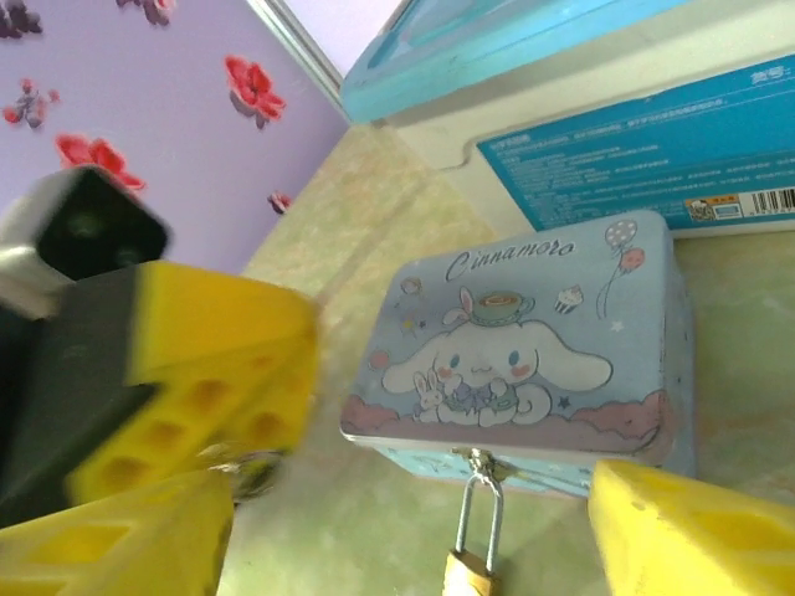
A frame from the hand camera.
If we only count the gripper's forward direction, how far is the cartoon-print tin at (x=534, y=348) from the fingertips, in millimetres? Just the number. 133
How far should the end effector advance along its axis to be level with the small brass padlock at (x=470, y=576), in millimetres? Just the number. 91
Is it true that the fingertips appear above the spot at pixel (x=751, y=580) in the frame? yes
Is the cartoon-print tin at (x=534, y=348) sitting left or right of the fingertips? right
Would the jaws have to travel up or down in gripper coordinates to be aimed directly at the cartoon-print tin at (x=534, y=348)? down
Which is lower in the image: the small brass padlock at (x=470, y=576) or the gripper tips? the small brass padlock at (x=470, y=576)
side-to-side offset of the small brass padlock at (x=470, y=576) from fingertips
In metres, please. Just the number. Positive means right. +0.033
